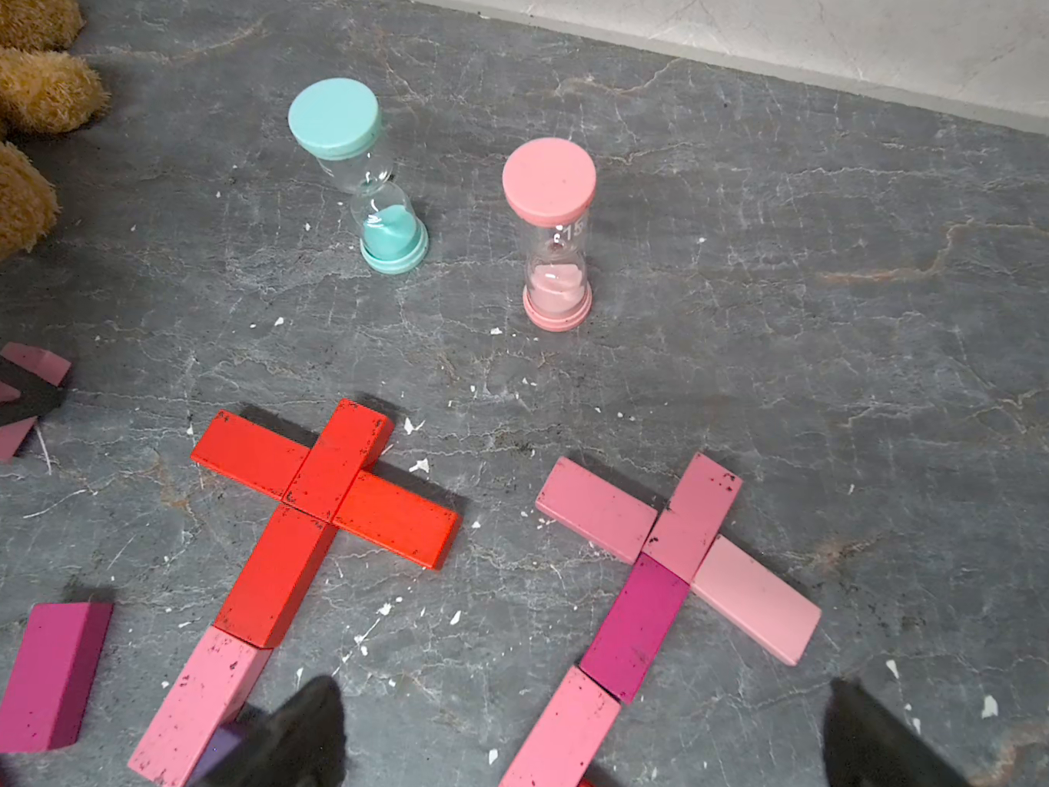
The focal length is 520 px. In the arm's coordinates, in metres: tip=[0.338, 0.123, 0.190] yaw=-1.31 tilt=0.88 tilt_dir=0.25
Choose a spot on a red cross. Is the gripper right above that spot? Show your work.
Red cross: pixel (327, 489)
Going straight down, the gripper lands at: (587, 672)
Offset right in the image ≈ -0.138 m
Offset up in the image ≈ 0.080 m
Image right, in the arm's axes = (cos(yaw), sin(yaw)) = (cos(-1.31), sin(-1.31)) = (0.258, -0.966)
Image up, in the arm's axes = (-sin(yaw), cos(yaw)) = (0.966, 0.258)
Move = offset right × image right + offset up × image up = -0.138 × (0.258, -0.966) + 0.080 × (0.966, 0.258) = (0.042, 0.154) m
New position = tip + move = (0.338, 0.123) + (0.042, 0.154) = (0.380, 0.277) m
Length of the move = √(0.042² + 0.154²) = 0.160 m
Lined up (within 0.02 m)? 0.160 ≥ 0.02, so no
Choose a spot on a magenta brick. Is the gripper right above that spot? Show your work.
Magenta brick: pixel (635, 629)
Going straight down, the gripper lands at: (587, 672)
Offset right in the image ≈ 0.023 m
Offset up in the image ≈ 0.019 m
Image right, in the arm's axes = (cos(yaw), sin(yaw)) = (cos(-1.31), sin(-1.31)) = (0.258, -0.966)
Image up, in the arm's axes = (-sin(yaw), cos(yaw)) = (0.966, 0.258)
Move = offset right × image right + offset up × image up = 0.023 × (0.258, -0.966) + 0.019 × (0.966, 0.258) = (0.024, -0.017) m
New position = tip + move = (0.338, 0.123) + (0.024, -0.017) = (0.362, 0.106) m
Length of the move = √(0.024² + (-0.017)²) = 0.029 m
Lined up (within 0.02 m)? 0.029 ≥ 0.02, so no
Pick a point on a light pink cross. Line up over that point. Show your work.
Light pink cross: pixel (678, 538)
Going straight down, the gripper lands at: (587, 672)
Offset right in the image ≈ 0.045 m
Offset up in the image ≈ 0.058 m
Image right, in the arm's axes = (cos(yaw), sin(yaw)) = (cos(-1.31), sin(-1.31)) = (0.258, -0.966)
Image up, in the arm's axes = (-sin(yaw), cos(yaw)) = (0.966, 0.258)
Move = offset right × image right + offset up × image up = 0.045 × (0.258, -0.966) + 0.058 × (0.966, 0.258) = (0.068, -0.029) m
New position = tip + move = (0.338, 0.123) + (0.068, -0.029) = (0.406, 0.094) m
Length of the move = √(0.068² + (-0.029)²) = 0.074 m
Lined up already (within 0.02 m)? 0.074 ≥ 0.02, so no
